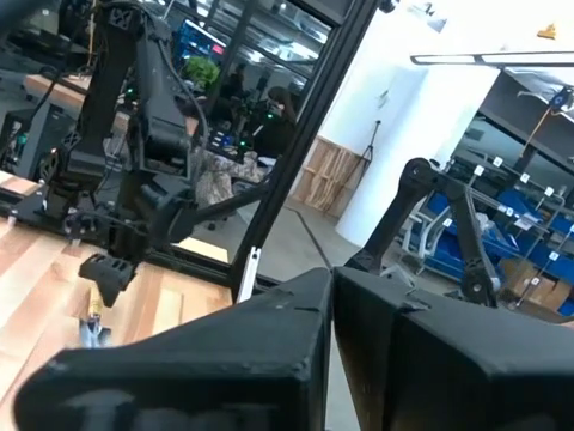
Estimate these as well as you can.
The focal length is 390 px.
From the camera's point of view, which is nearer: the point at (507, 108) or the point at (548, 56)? the point at (548, 56)
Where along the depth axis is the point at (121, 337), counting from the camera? 56 cm
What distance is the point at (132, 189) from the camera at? 52 cm
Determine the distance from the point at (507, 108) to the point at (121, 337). 538 cm
